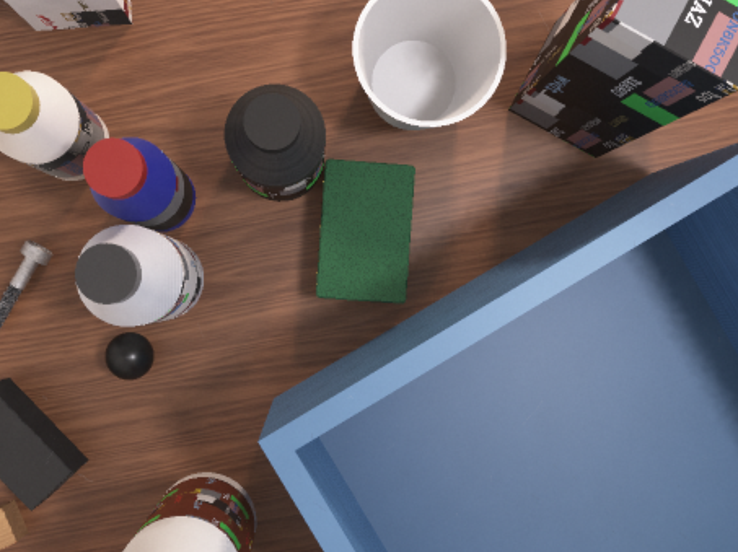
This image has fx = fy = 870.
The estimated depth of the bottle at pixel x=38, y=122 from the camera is 46.8 centimetres.
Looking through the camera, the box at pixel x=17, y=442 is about 53.1 centimetres away.
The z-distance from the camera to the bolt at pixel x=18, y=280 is 56.0 centimetres.
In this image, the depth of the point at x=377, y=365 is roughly 43.6 centimetres.
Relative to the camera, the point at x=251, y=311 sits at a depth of 58.3 centimetres.
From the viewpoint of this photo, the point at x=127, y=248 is 44.2 centimetres away.
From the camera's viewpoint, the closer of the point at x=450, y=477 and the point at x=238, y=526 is the point at x=238, y=526.
